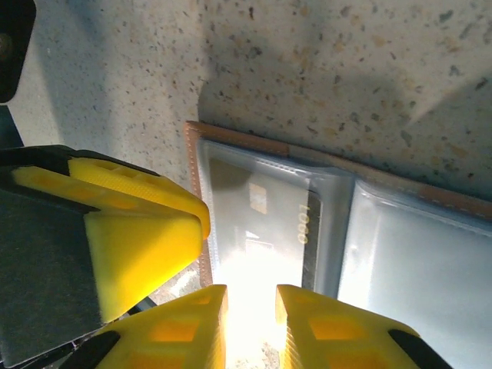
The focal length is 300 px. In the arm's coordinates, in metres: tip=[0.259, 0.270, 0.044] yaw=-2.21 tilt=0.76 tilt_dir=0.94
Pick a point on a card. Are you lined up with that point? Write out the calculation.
Card: pixel (265, 219)
Going straight down, the gripper lands at: (299, 260)
Error right in the picture ~ -0.016 m
Error up in the picture ~ 0.011 m
Picture right, in the arm's axes = (cos(yaw), sin(yaw)) = (cos(-2.21), sin(-2.21)) = (-0.597, -0.803)
Picture up, in the arm's axes = (-sin(yaw), cos(yaw)) = (0.803, -0.597)
Move = error right * picture right + error up * picture up = -0.016 * (-0.597, -0.803) + 0.011 * (0.803, -0.597) = (0.018, 0.006) m
Target = tip + move = (0.259, 0.270) + (0.018, 0.006) = (0.277, 0.276) m
Length of the move = sqrt(0.018**2 + 0.006**2) = 0.019 m
Lined up (within 0.02 m)? 0.019 < 0.02, so yes
